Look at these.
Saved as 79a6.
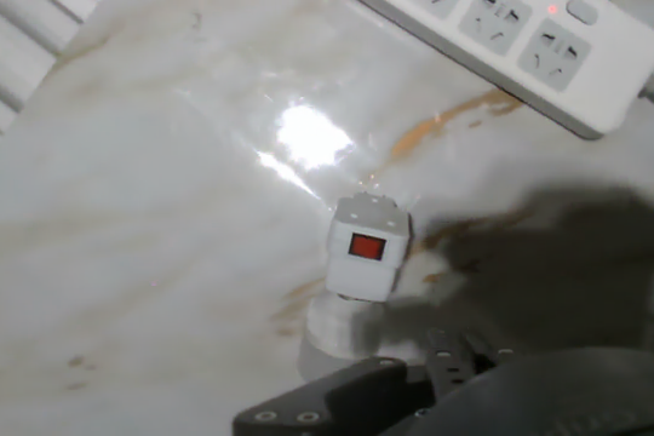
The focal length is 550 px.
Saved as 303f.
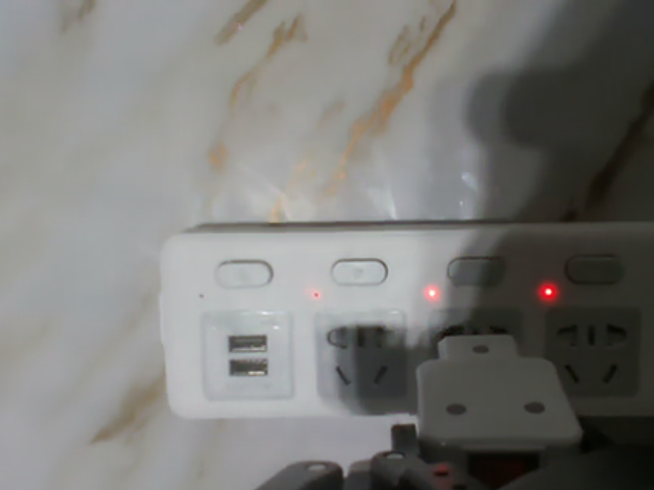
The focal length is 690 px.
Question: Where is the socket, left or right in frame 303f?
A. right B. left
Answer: A.

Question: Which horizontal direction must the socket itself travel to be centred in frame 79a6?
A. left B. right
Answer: A.

